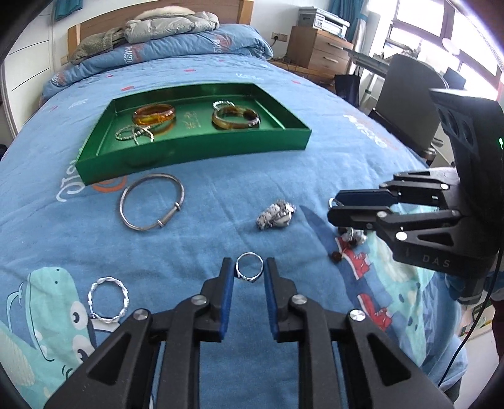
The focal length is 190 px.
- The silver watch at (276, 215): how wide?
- Just about 2.4cm.
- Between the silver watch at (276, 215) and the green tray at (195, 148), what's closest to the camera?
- The silver watch is nearer.
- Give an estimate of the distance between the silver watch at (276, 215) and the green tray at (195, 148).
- Just about 11.5cm.
